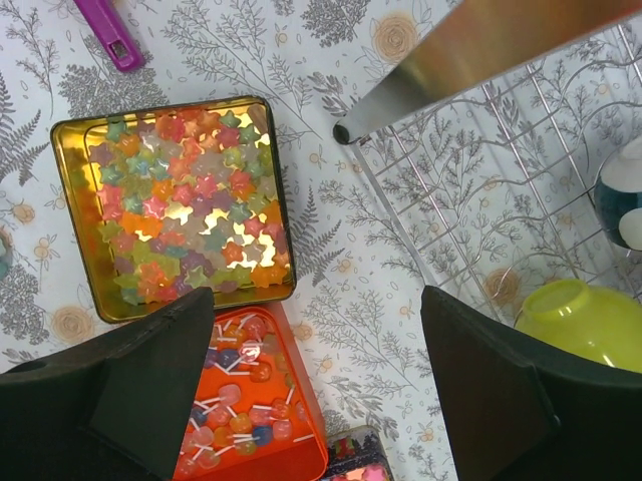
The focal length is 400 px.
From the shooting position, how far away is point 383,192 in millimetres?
376

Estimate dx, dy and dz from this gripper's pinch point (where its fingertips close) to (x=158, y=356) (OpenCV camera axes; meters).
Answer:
(-0.040, 0.009, -0.050)

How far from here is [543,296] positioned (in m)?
0.340

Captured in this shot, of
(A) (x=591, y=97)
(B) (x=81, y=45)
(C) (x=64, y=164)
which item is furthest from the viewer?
(A) (x=591, y=97)

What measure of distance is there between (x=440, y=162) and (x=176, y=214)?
0.253 m

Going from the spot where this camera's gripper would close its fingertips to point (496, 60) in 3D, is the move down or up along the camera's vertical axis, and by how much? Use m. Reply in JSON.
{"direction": "up", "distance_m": 0.062}

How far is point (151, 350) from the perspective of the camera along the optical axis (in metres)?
0.095

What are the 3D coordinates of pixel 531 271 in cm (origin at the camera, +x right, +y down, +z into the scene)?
(21.4, 2.7, 40.0)

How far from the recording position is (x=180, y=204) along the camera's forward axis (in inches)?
14.23

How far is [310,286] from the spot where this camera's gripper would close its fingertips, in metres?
0.243

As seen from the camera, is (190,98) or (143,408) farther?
(190,98)

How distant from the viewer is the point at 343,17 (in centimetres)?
34.2

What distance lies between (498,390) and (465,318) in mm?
26

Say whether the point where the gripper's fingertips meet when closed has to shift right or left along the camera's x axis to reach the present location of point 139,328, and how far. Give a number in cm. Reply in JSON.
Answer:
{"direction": "left", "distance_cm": 4.5}

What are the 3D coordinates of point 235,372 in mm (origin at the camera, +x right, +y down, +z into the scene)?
(-87, 129, 398)

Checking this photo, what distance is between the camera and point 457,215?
0.384 m

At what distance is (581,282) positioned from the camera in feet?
1.057

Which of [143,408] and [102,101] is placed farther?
[102,101]

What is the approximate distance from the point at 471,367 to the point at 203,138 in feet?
1.035

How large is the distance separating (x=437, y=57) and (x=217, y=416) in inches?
15.76

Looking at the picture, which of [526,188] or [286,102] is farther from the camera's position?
[526,188]

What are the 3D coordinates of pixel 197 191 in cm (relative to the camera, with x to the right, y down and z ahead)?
(-11.3, -4.8, 35.8)

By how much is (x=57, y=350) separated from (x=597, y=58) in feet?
1.939

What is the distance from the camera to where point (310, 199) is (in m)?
0.374

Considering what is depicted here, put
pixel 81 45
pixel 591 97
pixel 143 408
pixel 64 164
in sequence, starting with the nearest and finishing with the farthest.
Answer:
pixel 143 408, pixel 64 164, pixel 81 45, pixel 591 97

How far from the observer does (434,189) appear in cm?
37.6

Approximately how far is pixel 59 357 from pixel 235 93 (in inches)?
12.31
